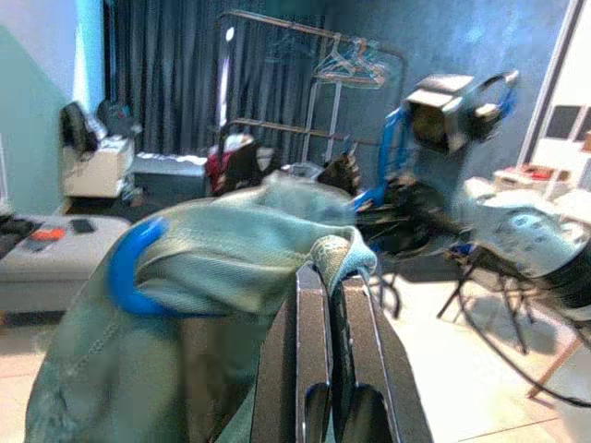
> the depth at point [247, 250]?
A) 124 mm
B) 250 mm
A) 124 mm
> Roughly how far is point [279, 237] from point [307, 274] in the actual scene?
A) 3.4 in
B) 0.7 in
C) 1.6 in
C) 1.6 in
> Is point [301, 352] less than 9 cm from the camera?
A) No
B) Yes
B) Yes
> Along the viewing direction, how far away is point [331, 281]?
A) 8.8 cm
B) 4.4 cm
A) 8.8 cm
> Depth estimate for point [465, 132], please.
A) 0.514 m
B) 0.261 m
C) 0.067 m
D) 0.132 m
B) 0.261 m
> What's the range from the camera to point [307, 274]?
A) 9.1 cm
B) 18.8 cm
A) 9.1 cm
